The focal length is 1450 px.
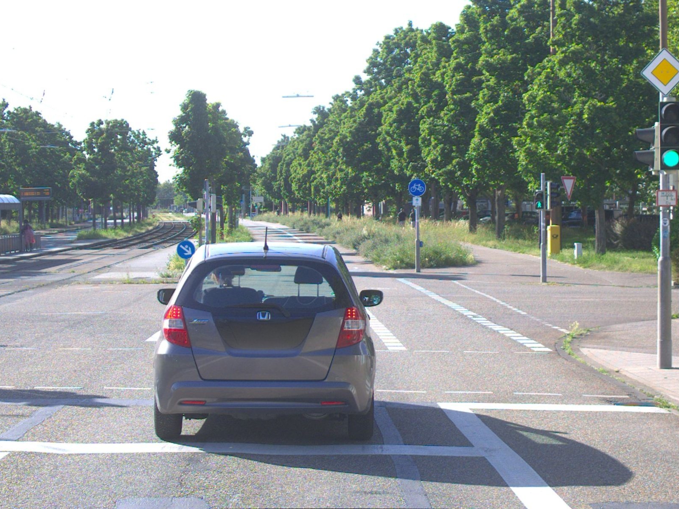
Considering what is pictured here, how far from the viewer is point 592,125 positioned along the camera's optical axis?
50829 millimetres

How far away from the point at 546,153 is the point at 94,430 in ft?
139

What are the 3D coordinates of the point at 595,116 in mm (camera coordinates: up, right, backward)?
(4784, 8921, -50805)

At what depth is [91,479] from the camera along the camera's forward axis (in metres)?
9.37

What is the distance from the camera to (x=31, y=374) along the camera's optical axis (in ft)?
53.3

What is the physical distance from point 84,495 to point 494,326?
17225 millimetres

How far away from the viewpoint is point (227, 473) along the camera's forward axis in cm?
954

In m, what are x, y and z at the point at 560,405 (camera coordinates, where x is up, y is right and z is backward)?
(-1.45, 2.13, -14.04)

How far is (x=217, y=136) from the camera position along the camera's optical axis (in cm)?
5460

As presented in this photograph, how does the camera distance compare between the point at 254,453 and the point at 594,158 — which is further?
the point at 594,158

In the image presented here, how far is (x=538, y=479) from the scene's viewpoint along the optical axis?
959cm

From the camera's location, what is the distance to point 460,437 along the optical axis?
37.9 feet

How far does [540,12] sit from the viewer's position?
64.7m

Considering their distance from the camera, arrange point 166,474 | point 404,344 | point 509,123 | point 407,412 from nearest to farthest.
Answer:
point 166,474, point 407,412, point 404,344, point 509,123

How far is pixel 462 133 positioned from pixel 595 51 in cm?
2323

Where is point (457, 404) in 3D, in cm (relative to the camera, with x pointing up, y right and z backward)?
(-143, 113, -1399)

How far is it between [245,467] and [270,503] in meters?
1.34

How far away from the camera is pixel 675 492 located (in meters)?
9.31

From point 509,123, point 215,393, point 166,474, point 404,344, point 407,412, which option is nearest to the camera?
point 166,474

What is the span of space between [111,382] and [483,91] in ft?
199

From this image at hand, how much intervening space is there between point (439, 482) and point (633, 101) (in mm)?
42976

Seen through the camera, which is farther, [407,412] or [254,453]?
[407,412]

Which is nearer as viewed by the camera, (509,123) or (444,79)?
(509,123)
